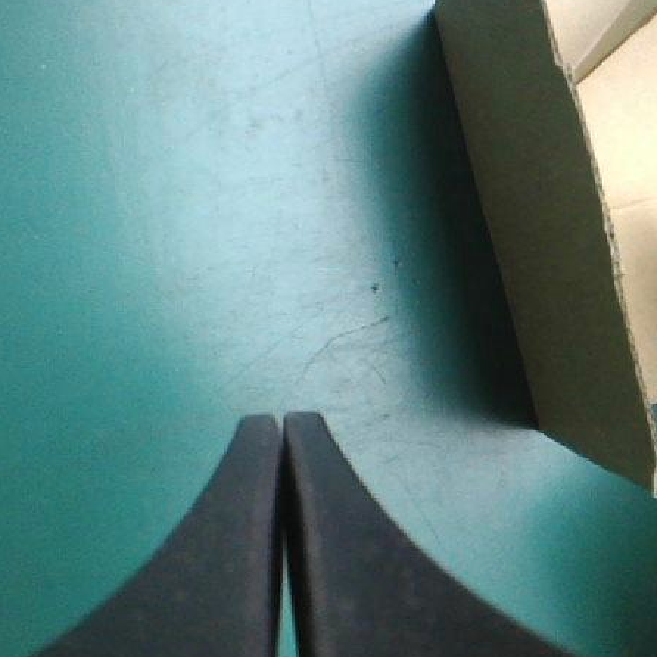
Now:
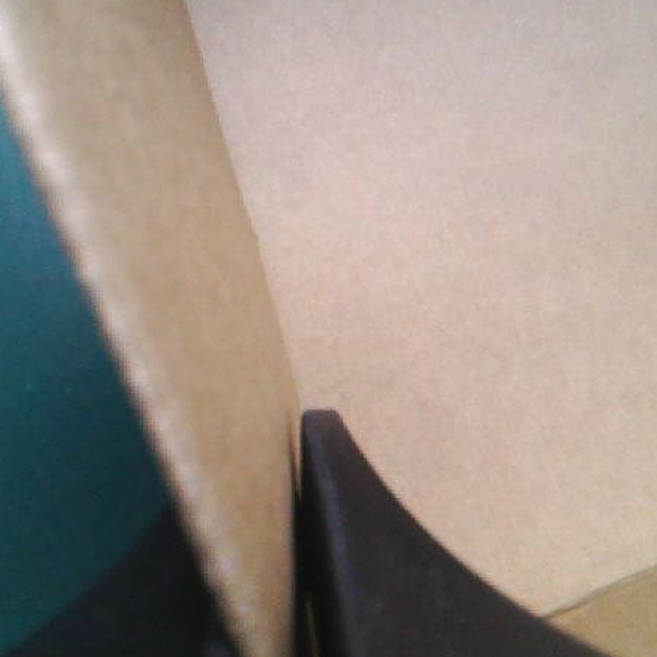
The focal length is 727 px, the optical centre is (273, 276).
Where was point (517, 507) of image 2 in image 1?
out of view
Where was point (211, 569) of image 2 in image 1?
on the gripper
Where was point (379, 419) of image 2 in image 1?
out of view
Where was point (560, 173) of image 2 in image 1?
out of view
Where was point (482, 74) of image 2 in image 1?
out of view
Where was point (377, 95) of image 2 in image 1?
out of view
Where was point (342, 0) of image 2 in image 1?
out of view
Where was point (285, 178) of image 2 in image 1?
out of view
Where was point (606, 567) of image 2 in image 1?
out of view
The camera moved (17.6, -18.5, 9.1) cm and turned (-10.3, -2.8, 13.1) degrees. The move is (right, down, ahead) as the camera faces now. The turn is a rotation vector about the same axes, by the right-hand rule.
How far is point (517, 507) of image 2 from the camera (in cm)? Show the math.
In image 1: out of view, so can't triangulate
Depth by eye ≈ 20.6 cm
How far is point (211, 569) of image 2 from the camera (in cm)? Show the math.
In image 1: it moves with the camera, so can't triangulate
Depth by eye ≈ 7.3 cm
